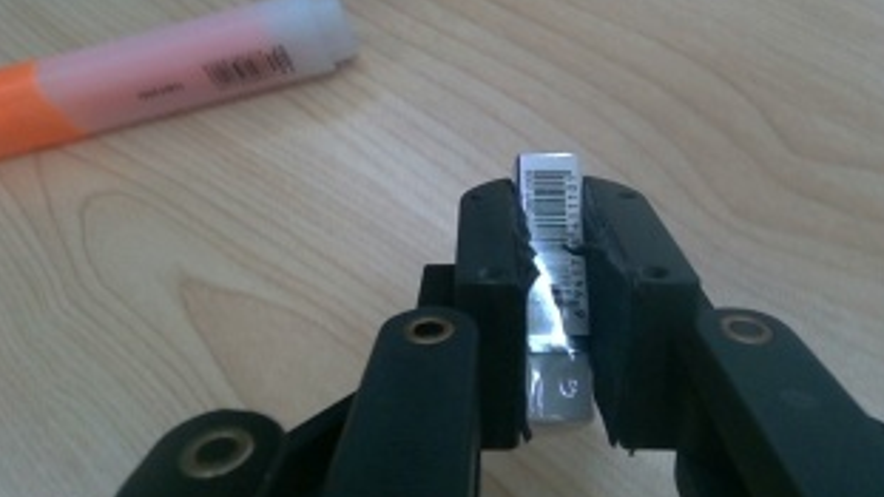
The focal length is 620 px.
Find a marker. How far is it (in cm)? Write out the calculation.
Position in the image: (120, 75)
Edge pixels: (114, 44), (135, 123)
Span in the image = √((135 - 114)² + (123 - 44)²) = 82 px
Real span ≈ 2.3 cm
Depth = focal length · real span / span in the image = 620 · 2.3 / 82 = 17.4 cm
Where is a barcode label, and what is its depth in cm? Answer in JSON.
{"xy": [550, 222], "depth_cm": 9.6}
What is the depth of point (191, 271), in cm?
15.4
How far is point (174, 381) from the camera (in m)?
0.140
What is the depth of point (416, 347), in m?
0.068
